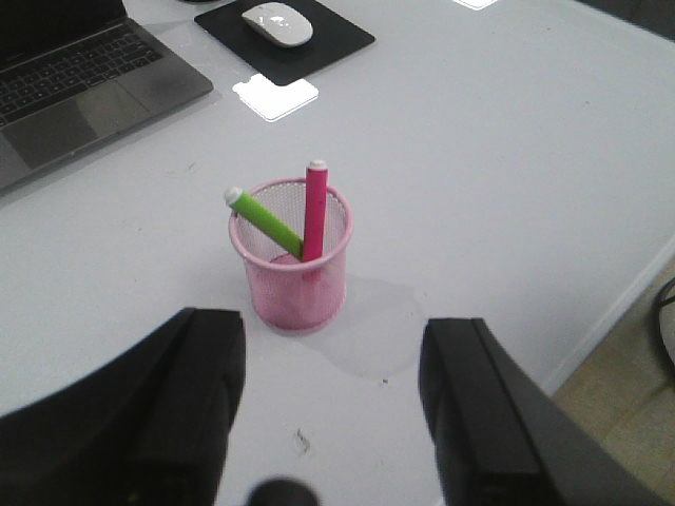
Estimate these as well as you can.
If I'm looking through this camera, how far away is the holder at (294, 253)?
16.0 inches

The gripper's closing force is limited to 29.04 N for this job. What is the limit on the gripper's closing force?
The closing force is limited to 29.04 N.

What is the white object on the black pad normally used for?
It is used to move the pointer and click on a computer.

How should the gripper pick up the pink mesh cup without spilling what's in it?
Grip its sides gently and keep it upright.

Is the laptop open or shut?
Open

